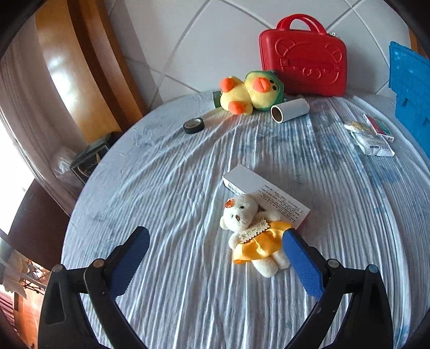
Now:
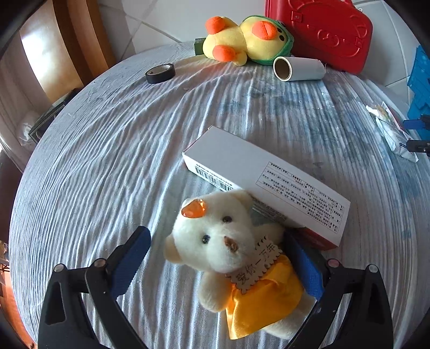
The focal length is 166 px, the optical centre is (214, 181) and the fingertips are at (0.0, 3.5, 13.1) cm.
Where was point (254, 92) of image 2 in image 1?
[258, 136]
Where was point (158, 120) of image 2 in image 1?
[201, 160]
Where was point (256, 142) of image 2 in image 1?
[259, 172]
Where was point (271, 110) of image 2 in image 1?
[270, 147]
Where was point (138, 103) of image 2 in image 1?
[183, 149]
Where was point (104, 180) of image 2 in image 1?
[172, 197]
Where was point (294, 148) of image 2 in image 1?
[283, 169]
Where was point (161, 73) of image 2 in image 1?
[195, 126]
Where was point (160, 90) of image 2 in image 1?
[197, 140]
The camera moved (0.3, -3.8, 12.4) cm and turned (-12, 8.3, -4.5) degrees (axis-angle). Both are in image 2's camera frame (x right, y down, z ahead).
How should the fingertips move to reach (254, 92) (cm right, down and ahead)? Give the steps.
Match in image 1: (258, 136)
Lens distortion: too large to triangulate
Depth ~ 20.3 cm
Right of the camera ~ 5.6 cm
Down from the camera ~ -12.5 cm
From the fingertips = (right, down, depth) - fingertips = (5.6, -12.5, 20.3) - (0.0, 3.5, 13.1) = (5.6, -16.0, 7.2) cm
Between the fingers? no
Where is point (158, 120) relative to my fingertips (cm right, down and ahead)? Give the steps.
Match in image 1: (201, 160)
Lens distortion: too large to triangulate
Depth ~ 18.5 cm
Right of the camera ~ -6.9 cm
Down from the camera ~ -7.6 cm
From the fingertips = (right, down, depth) - fingertips = (-6.9, -7.6, 18.5) - (0.0, 3.5, 13.1) = (-6.9, -11.1, 5.4) cm
Between the fingers? no
